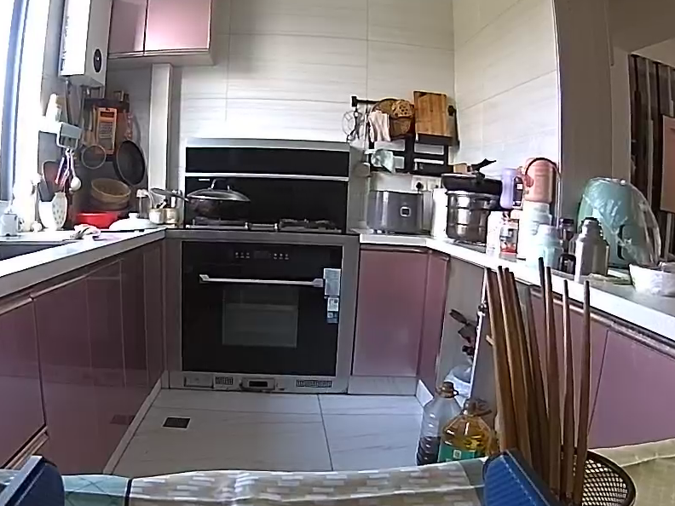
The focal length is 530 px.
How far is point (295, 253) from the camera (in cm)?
246.6
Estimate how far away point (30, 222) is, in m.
2.169
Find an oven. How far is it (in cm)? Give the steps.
Pixel: (268, 305)
Endpoints: (178, 308), (354, 313)
Size in the image = √((354 − 178)² + (313 − 308)²) = 176 px
True size ≈ 84.6 cm
Depth = focal length × true size ÷ size in the image = 530 × 84.6 ÷ 176 = 254.8 cm
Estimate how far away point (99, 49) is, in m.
2.369
